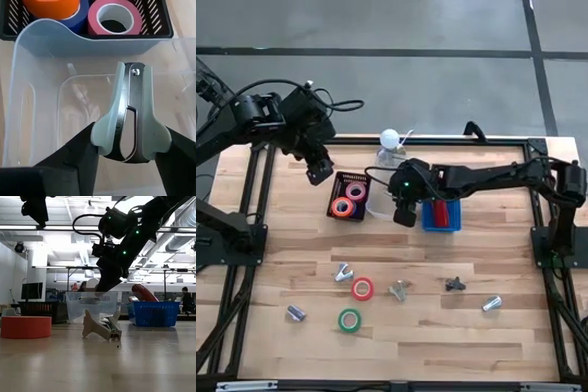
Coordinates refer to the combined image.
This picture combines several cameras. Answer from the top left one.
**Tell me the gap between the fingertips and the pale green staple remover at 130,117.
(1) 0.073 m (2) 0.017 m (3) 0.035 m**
2

